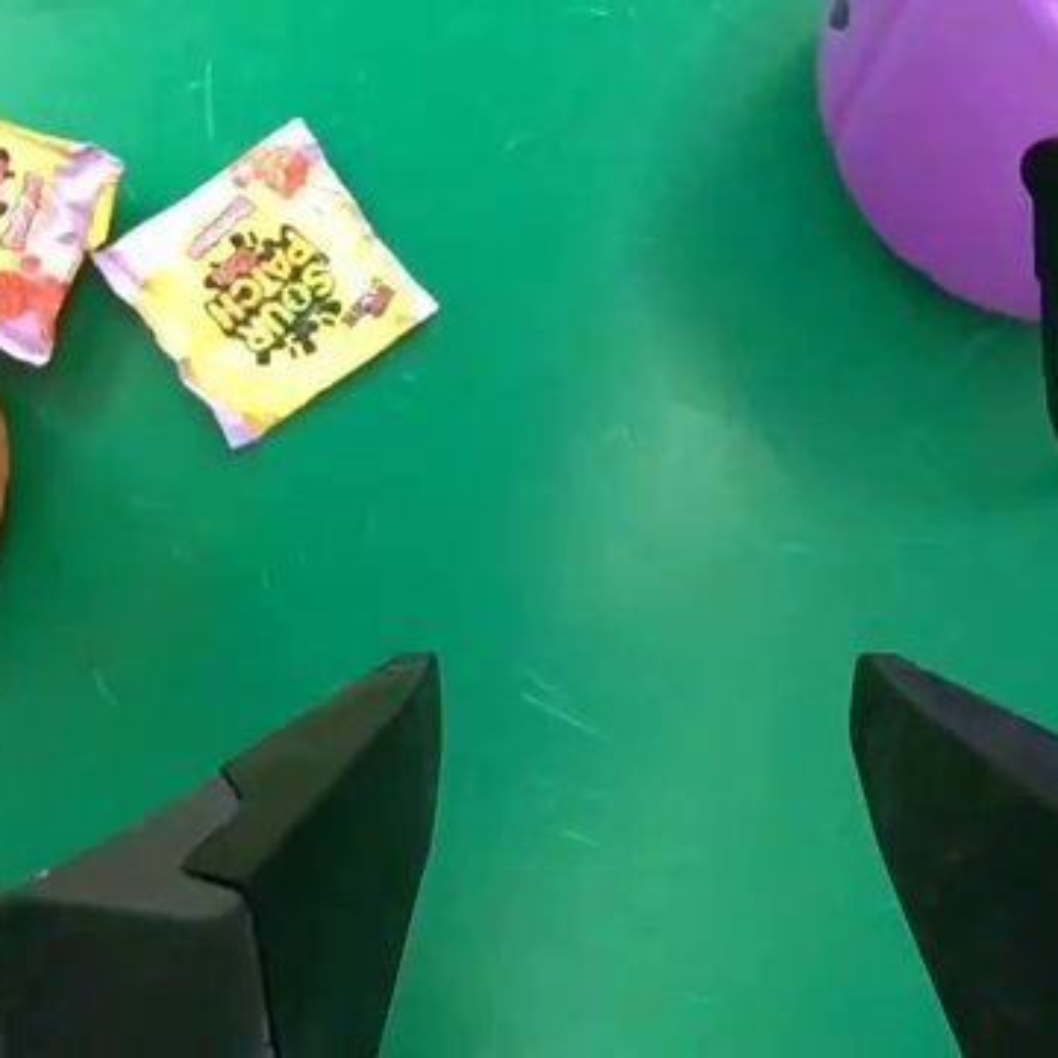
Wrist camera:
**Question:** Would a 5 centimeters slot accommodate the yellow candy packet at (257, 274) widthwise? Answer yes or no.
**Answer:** no

